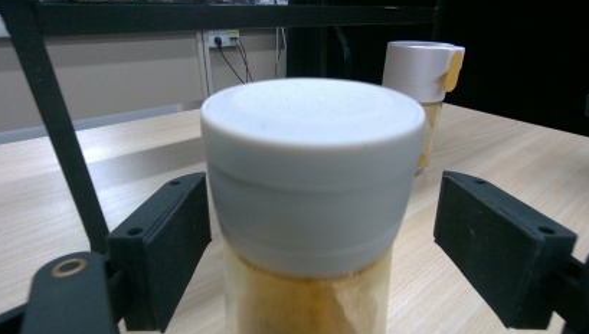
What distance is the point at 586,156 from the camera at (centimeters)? 32.9 cm.
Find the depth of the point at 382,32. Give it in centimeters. 118.0 cm.
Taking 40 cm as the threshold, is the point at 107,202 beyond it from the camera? No.
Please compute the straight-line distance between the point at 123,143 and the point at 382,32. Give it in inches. 43.3 in.
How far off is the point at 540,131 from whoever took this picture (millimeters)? 395 mm.
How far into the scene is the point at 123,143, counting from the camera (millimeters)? 340 mm.
